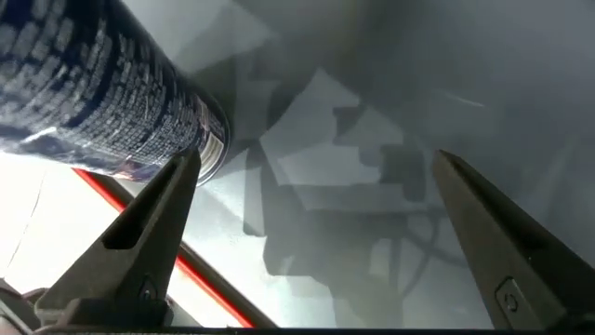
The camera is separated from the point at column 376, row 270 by 19.0 cm.
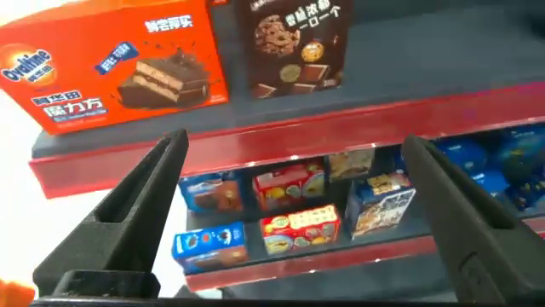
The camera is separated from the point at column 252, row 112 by 25.3 cm.
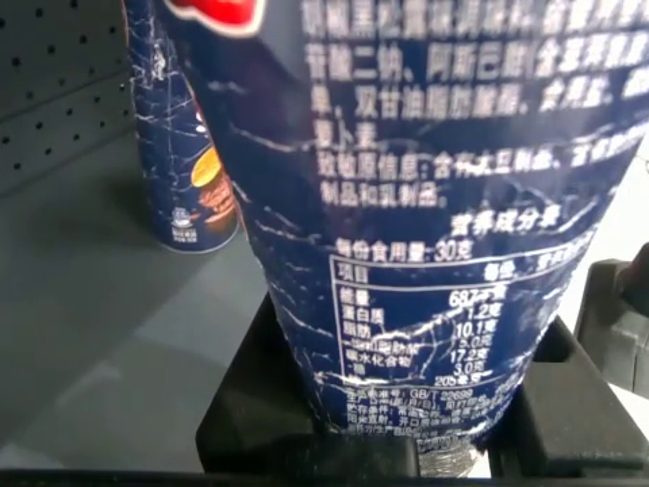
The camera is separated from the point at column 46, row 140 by 35.9 cm.
